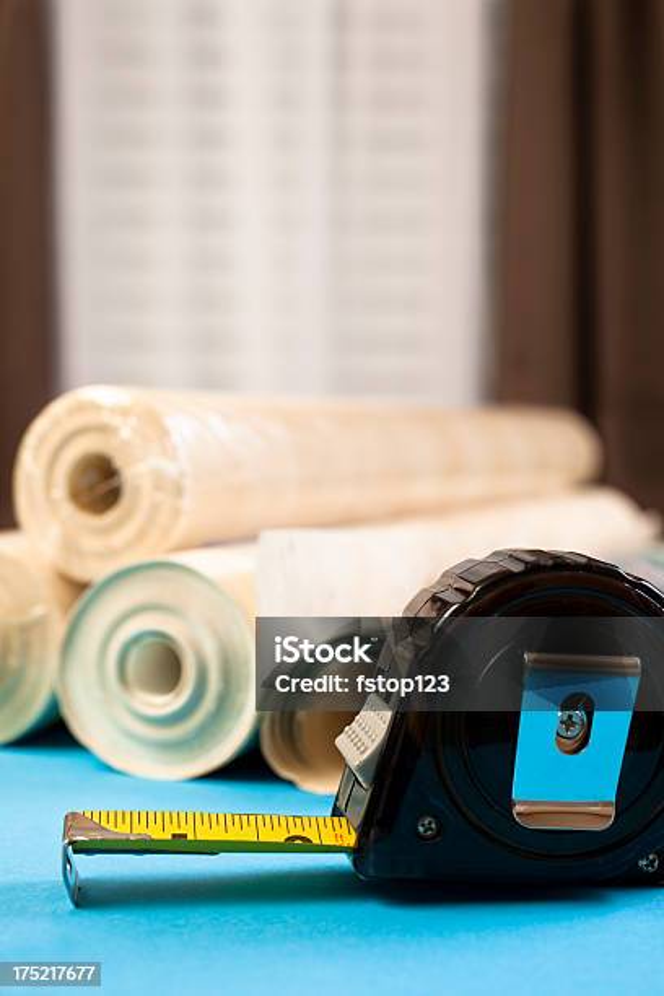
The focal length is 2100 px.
<question>the cardboard tube core at pixel (152,668) how wide
Give it in m.</question>
<answer>0.022 metres</answer>
